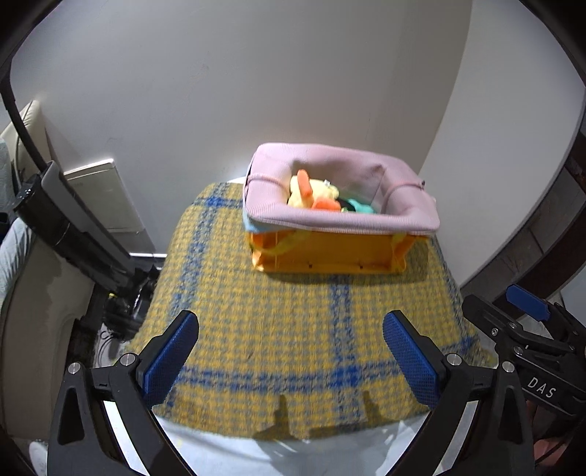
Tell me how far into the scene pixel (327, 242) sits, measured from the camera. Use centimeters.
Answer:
Around 37 cm
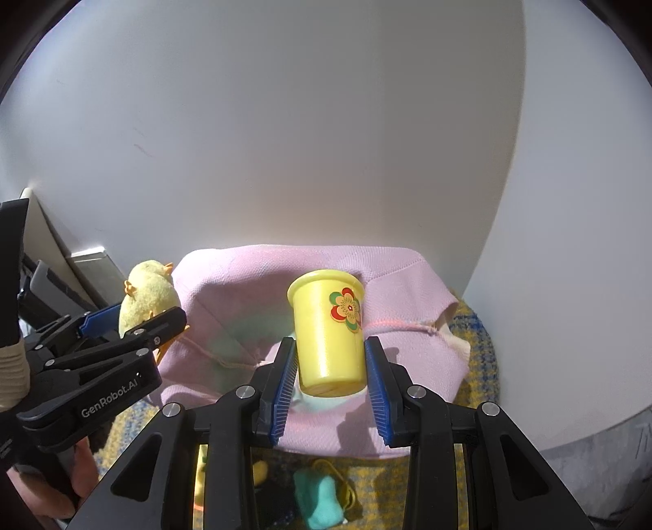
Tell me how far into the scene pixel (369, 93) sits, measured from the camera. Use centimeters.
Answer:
Around 23 cm
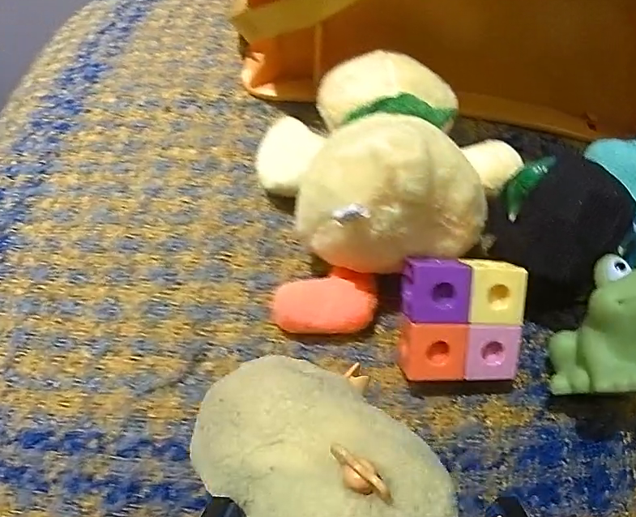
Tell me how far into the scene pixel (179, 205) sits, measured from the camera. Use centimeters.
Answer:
Around 22 cm
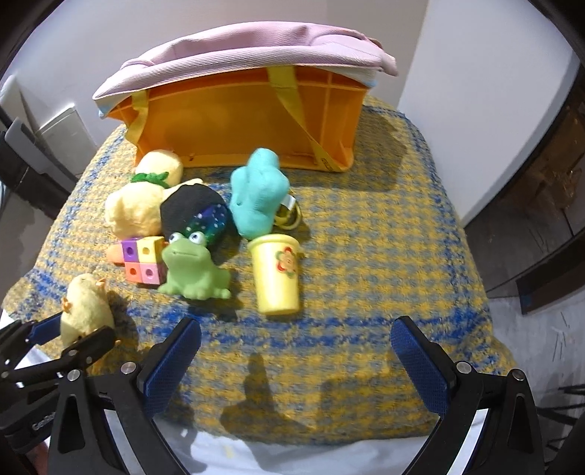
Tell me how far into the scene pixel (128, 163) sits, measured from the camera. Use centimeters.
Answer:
Around 26 cm
